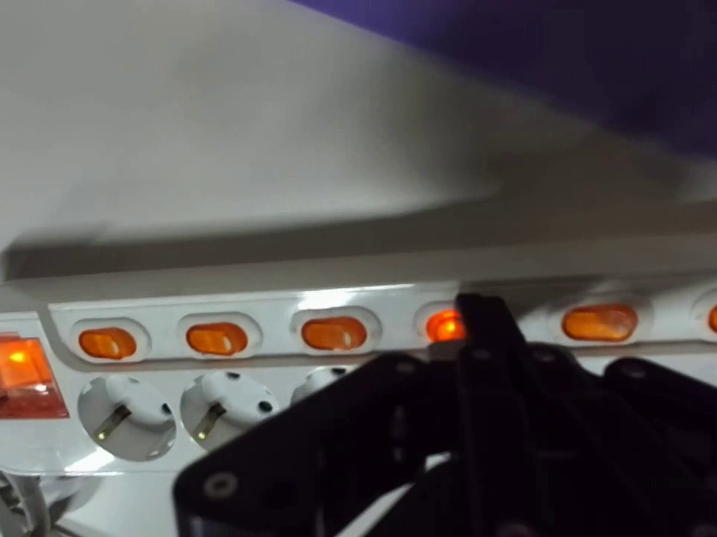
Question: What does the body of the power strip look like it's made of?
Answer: White plastic

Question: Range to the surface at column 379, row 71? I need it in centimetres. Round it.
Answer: 18

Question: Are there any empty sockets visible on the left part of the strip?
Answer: Yes, there are

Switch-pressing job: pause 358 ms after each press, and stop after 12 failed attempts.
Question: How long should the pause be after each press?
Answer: 358 ms

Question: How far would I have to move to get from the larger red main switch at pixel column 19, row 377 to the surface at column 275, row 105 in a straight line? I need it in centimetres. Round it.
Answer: 14

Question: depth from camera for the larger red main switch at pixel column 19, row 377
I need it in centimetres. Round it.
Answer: 21

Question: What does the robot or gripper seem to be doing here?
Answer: Pressing a power strip switch

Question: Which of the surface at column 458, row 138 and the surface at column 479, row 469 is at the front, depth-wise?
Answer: surface at column 479, row 469

